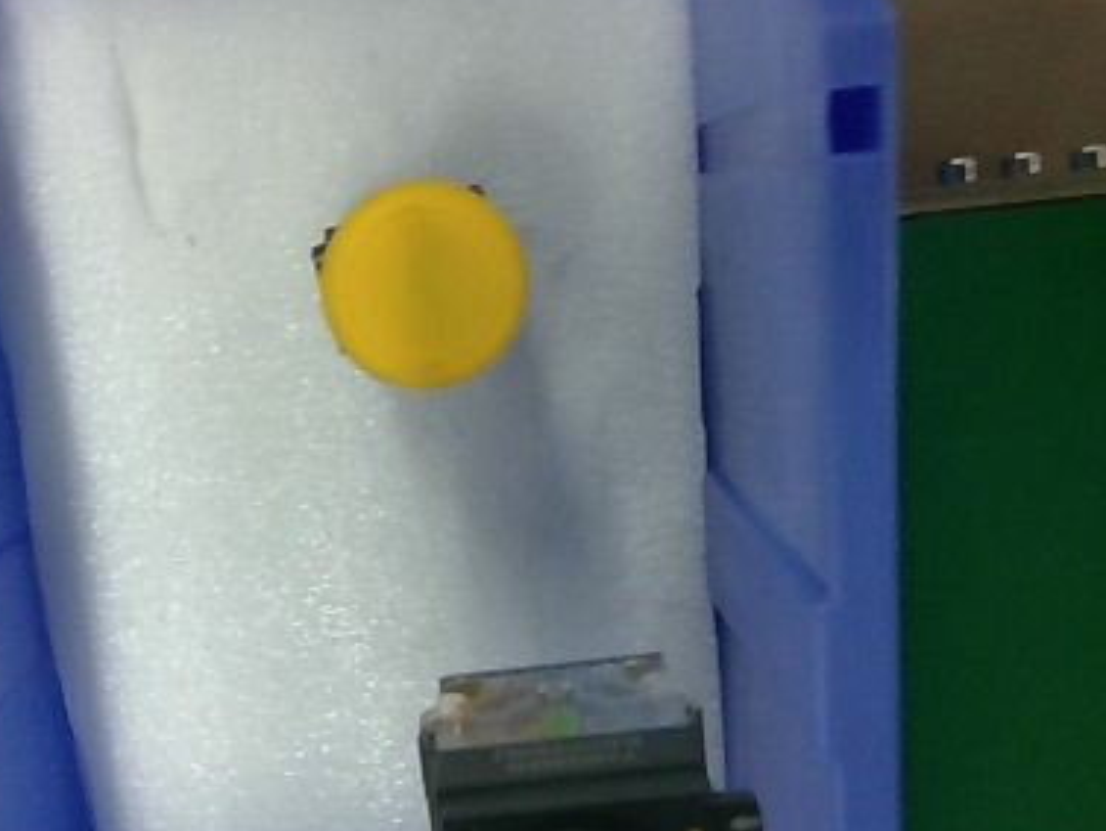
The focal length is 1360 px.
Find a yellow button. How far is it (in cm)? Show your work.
Location: (423, 271)
Edges: (423, 180), (423, 386)
Span in pixels = 386 − 180 = 206 px
Real span ≈ 3.8 cm
Depth = focal length × real span / span in pixels = 1360 × 3.8 / 206 = 25.1 cm
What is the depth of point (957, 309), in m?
0.29
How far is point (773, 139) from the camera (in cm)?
25.0
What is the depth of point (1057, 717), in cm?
30.8
